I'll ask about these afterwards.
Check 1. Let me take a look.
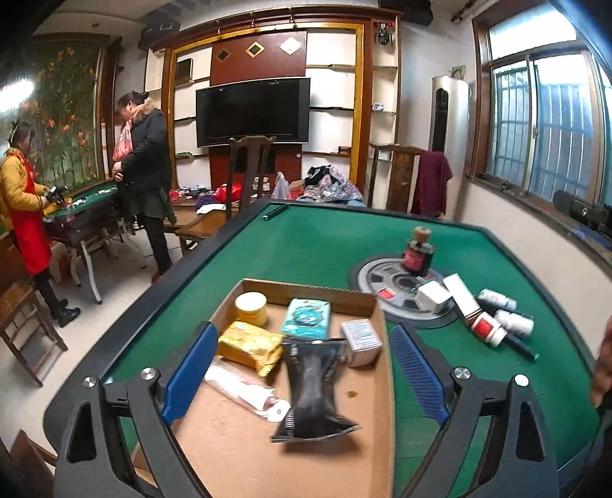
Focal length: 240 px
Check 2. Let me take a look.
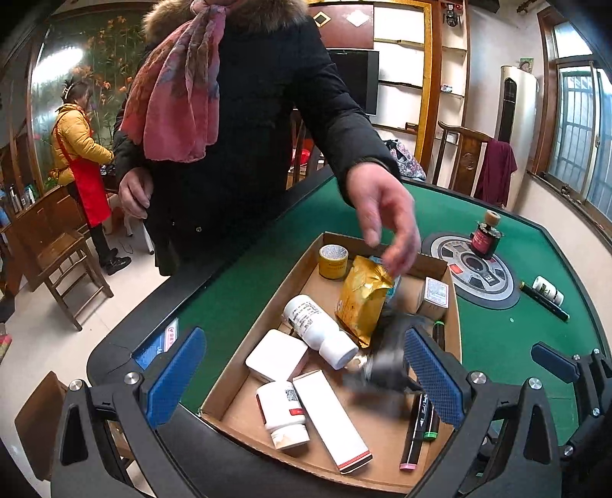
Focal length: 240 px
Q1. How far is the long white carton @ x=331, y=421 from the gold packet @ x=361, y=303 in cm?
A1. 11.4

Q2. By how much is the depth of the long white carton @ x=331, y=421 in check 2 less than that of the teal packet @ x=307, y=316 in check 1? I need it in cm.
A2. 14.6

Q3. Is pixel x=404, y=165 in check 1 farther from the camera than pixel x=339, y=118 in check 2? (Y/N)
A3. Y

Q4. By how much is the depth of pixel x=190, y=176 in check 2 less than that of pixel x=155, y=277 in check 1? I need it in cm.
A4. 114.9

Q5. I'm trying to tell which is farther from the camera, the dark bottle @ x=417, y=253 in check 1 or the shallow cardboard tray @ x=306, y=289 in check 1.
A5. dark bottle

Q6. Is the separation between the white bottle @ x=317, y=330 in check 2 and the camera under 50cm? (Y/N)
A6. Y

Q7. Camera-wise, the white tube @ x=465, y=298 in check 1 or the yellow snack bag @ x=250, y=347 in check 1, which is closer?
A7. yellow snack bag

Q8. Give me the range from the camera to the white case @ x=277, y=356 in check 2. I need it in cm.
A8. 20.4

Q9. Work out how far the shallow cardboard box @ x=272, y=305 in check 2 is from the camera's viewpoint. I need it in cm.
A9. 24.6

